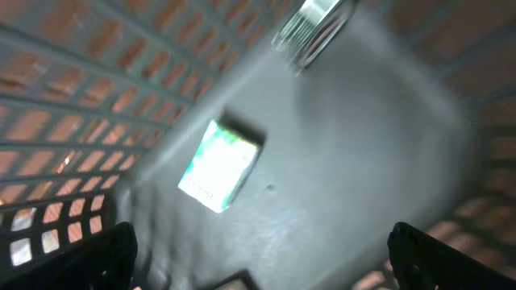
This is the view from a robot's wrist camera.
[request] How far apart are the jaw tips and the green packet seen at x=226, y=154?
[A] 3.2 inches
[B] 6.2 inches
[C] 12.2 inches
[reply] B
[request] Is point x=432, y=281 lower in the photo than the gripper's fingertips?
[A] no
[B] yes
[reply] B
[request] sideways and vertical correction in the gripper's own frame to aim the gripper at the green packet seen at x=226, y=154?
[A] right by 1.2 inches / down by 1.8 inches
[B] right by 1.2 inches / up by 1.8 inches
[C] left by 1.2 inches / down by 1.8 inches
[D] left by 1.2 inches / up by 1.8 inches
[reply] C
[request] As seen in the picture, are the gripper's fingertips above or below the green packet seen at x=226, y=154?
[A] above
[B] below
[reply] B
